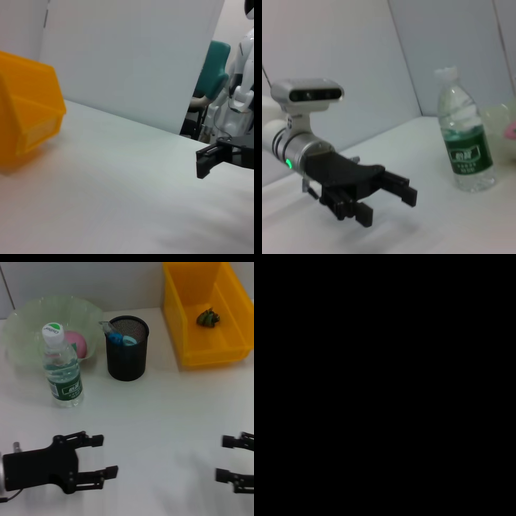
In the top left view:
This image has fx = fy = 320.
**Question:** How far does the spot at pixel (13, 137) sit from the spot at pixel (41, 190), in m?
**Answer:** 0.070 metres

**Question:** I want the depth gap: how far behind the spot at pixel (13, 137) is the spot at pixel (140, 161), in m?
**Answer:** 0.186 metres

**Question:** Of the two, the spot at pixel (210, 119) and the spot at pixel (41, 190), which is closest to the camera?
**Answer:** the spot at pixel (41, 190)

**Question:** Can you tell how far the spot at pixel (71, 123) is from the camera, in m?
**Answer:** 0.645 metres

